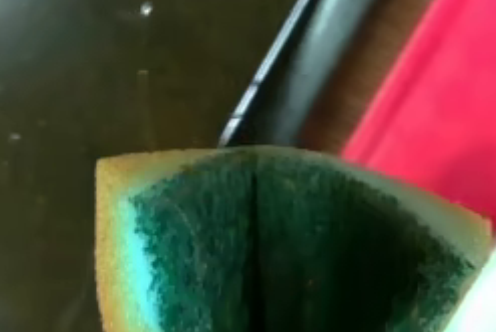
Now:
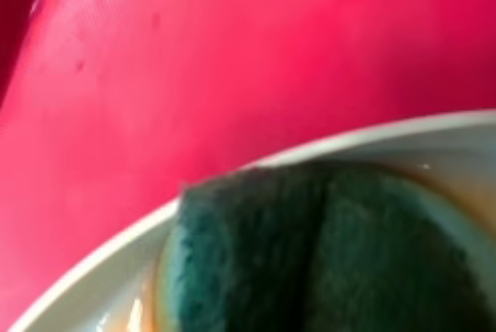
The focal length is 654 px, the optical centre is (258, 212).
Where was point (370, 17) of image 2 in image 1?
out of view
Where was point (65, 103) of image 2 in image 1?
[421, 124]
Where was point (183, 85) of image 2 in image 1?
[476, 120]
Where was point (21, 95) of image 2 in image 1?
[400, 119]
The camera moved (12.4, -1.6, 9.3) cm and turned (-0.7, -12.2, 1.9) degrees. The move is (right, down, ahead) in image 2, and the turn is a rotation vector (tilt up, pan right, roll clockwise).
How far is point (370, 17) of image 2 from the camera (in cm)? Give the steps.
Same point in image 1: out of view, so can't triangulate
Depth ≈ 9.4 cm
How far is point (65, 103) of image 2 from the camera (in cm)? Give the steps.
Same point in image 1: (421, 124)
Lens distortion: small
With the camera's turn undone = (421, 124) rotated by (0.7, 12.2, -1.9) degrees = (577, 100)
Parallax in x = 577 - 65 = 512 px
Pixels from centre = 577 - 258 = 319 px
Depth = (focal length × move right - pixels from centre × move ahead) / parallax = (654 × 12.4 - 319 × 9.3) / 512 = (8109.6 - 2966.7) / 512 = 5142.9 / 512 = 10.0 cm
